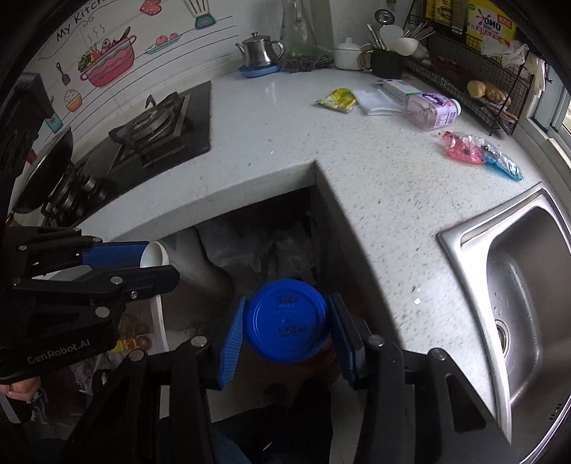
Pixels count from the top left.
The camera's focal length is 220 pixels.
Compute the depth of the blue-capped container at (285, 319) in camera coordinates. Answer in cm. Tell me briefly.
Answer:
Approximately 10.0 cm.
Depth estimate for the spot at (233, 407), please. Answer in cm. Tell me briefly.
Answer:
77.9 cm from the camera.
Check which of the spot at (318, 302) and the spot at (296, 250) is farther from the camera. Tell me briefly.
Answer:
The farther one is the spot at (296, 250).
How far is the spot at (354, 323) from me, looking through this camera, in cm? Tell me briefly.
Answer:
I'd say 9.0 cm.
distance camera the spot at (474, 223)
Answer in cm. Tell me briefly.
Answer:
The camera is 19.0 cm from the spot at (474, 223).
